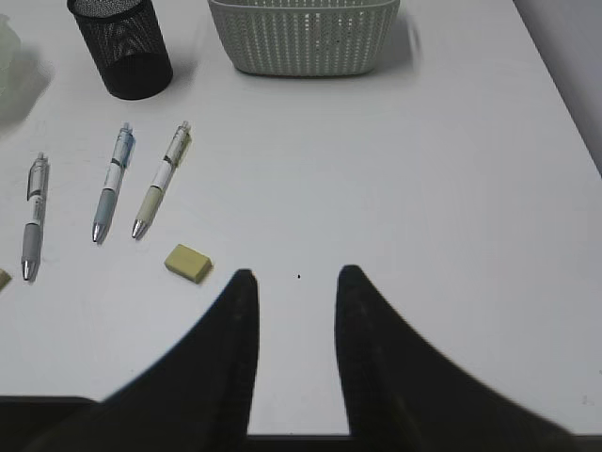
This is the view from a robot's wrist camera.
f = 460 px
Tell me the distance from the camera to the pen holder located at [123, 48].
[A] 47.5cm
[B] 79.1cm
[C] 28.5cm
=> [A]
Depth ordering question: the basket located at [301, 39] in front of the spot at pixel [417, 388] relative to the camera?
[A] Yes
[B] No
=> [B]
Next: the spot at pixel [187, 264] or the spot at pixel [76, 66], which is closer to the camera?
[A] the spot at pixel [76, 66]
[B] the spot at pixel [187, 264]
=> [B]
Farther one, the spot at pixel [311, 383] or the spot at pixel [0, 141]?
[A] the spot at pixel [0, 141]
[B] the spot at pixel [311, 383]
=> [A]
what is distance of the spot at pixel [300, 294] to the camera
[A] 36.5cm
[B] 70.3cm
=> [A]
How far does the camera sit from the spot at pixel [403, 345]?
[A] 8.3cm
[B] 4.3cm
=> [A]
In three-dimensional space, how far apart are the basket located at [301, 39] and the pen holder located at [123, 48]?
[A] 55.9cm
[B] 97.9cm
[C] 31.9cm
[D] 18.2cm
=> [D]
How far are the spot at pixel [417, 388] and the spot at pixel [311, 383] from each other?
[A] 27.2cm
[B] 15.1cm
=> [A]
